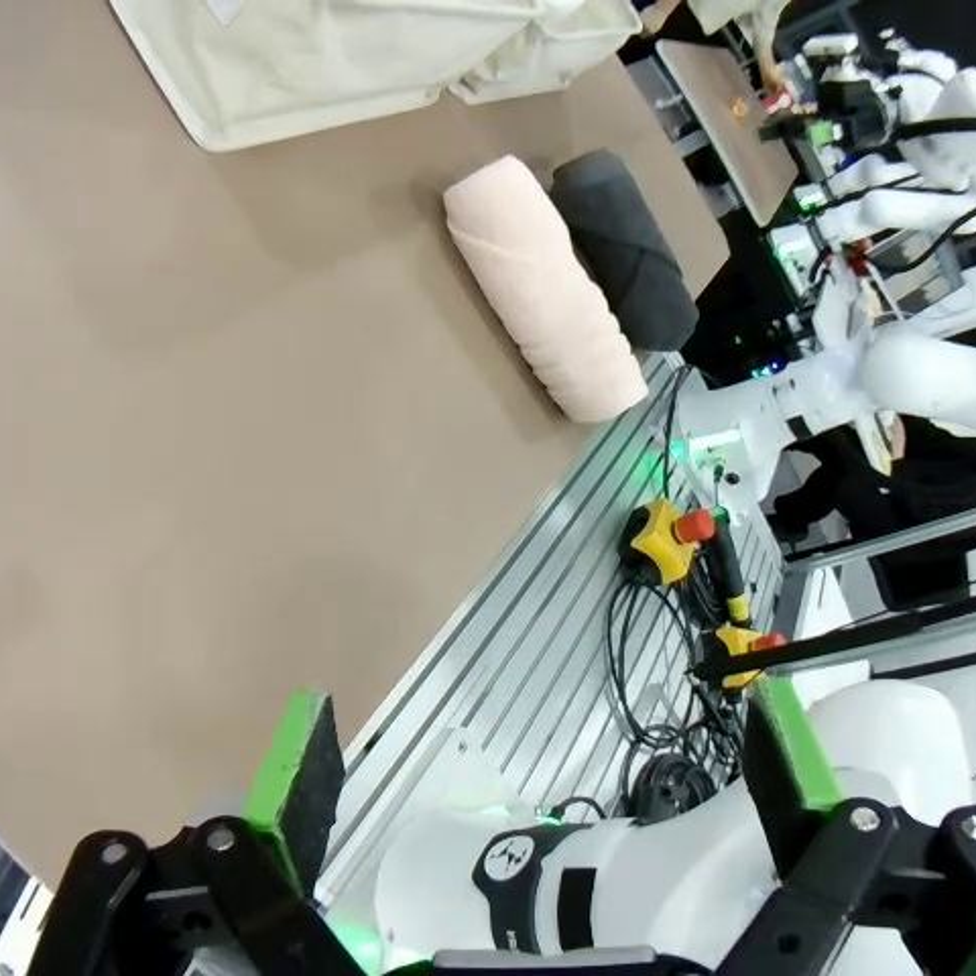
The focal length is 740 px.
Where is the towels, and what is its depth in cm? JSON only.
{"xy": [543, 285], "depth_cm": 52.2}
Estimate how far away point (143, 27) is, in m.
0.340
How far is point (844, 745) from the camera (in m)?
0.352
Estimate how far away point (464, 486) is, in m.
0.479
